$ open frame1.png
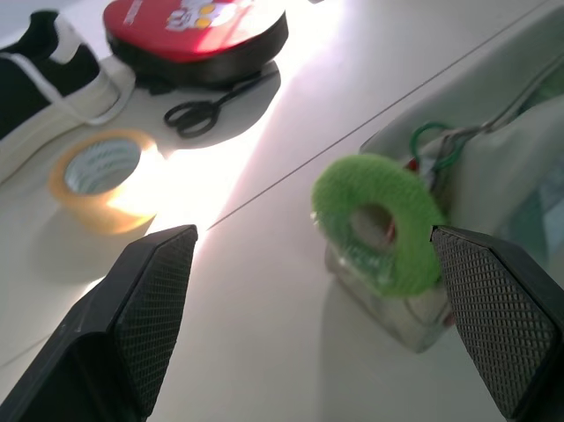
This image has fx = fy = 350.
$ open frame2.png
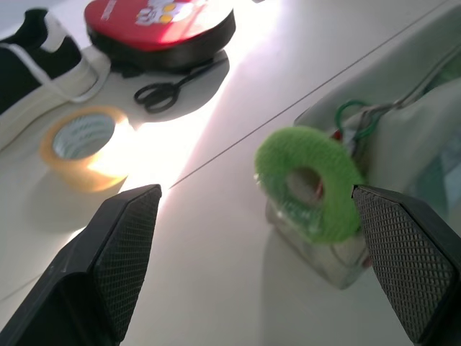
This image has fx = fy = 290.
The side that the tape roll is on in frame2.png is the left.
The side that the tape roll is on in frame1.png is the left.
